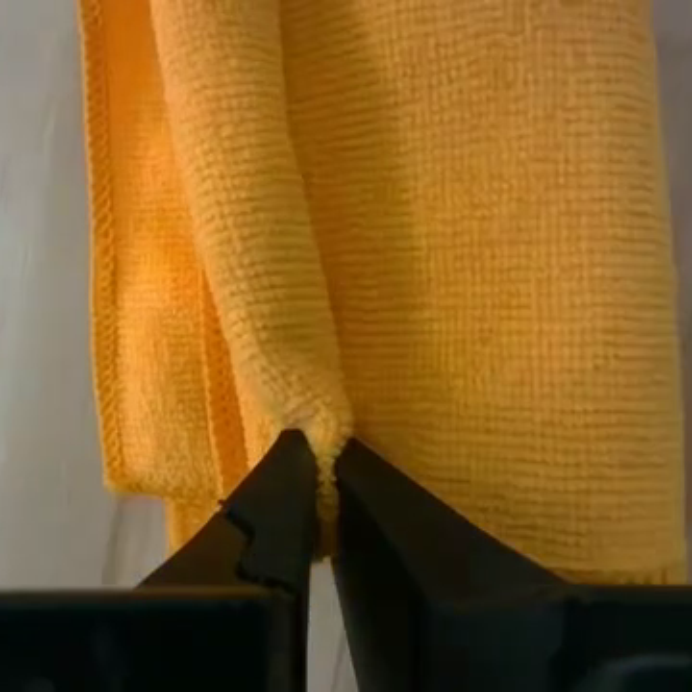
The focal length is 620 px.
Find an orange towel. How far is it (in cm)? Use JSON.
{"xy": [383, 252], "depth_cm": 10.5}
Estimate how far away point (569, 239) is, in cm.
9.4
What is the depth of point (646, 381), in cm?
9.1
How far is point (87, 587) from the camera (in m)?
0.145
